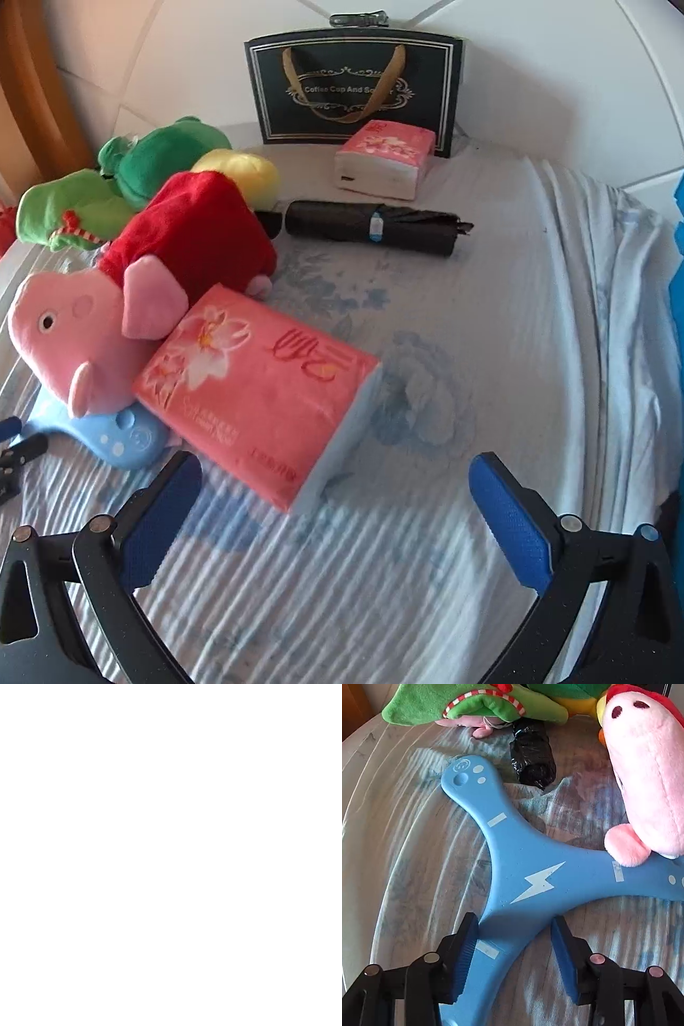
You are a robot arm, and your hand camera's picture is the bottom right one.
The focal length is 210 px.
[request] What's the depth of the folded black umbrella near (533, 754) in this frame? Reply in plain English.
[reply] 0.171m or so.
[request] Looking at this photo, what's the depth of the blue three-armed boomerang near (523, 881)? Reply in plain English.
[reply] Estimated at 0.130m.
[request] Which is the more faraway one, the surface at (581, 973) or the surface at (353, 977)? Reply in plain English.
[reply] The surface at (353, 977) is more distant.
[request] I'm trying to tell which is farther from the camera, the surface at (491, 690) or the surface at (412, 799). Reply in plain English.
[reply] The surface at (412, 799) lies farther out.
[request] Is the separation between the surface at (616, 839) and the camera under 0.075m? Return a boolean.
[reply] False
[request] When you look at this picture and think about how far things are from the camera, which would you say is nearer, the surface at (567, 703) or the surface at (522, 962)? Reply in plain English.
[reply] The surface at (522, 962) is the nearer one.
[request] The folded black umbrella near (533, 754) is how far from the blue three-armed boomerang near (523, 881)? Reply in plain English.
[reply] They're about 0.116m apart.
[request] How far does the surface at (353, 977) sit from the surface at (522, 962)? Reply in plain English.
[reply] It comes to 0.143m.
